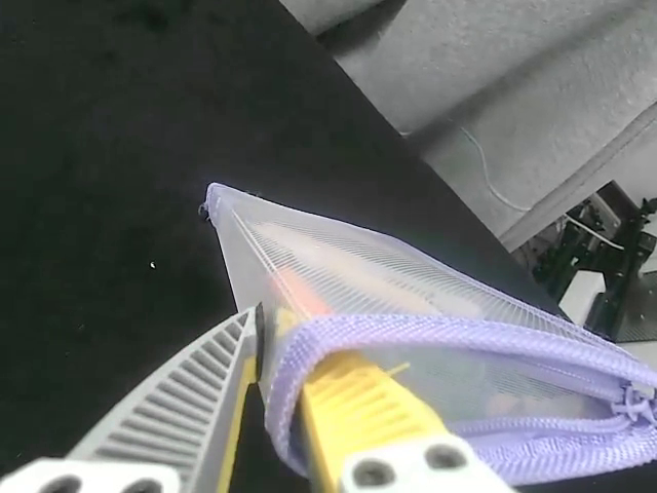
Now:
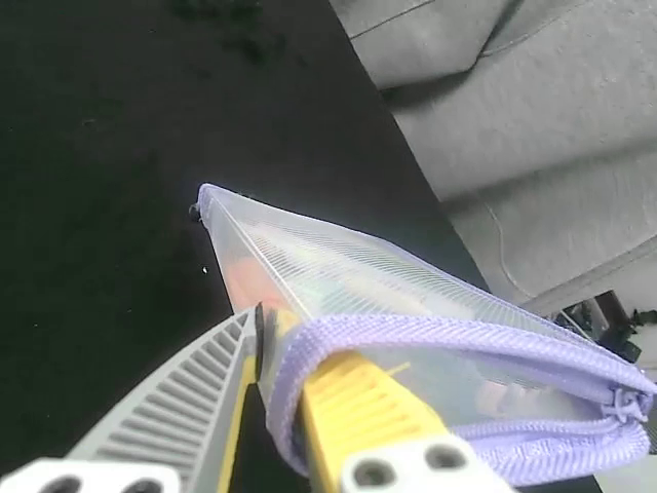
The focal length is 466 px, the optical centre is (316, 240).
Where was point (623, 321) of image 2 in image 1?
[634, 213]
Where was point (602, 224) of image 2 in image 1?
[581, 116]
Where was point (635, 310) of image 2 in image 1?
[644, 199]
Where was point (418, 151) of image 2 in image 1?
[374, 88]
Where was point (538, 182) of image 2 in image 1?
[506, 89]
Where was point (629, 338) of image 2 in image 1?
[643, 228]
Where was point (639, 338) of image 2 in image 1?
[652, 226]
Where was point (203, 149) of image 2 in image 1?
[124, 139]
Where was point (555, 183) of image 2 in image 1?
[524, 85]
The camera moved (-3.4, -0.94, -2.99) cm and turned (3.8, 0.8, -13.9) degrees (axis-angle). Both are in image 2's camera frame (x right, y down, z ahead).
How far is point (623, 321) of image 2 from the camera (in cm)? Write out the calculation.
In image 1: (634, 213)
Lens distortion: small
Corrected for the turn = (634, 213) rotated by (-3.8, -0.8, 13.9) degrees = (619, 320)
Parallax in x = 619 − 623 = -4 px, too small to triangulate
Depth by eye ≈ 150.9 cm
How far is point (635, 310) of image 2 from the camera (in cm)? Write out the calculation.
In image 1: (644, 199)
Lens distortion: small
Corrected for the turn = (644, 199) rotated by (-3.8, -0.8, 13.9) degrees = (632, 308)
Parallax in x = 632 − 635 = -3 px, too small to triangulate
Depth by eye ≈ 151.3 cm
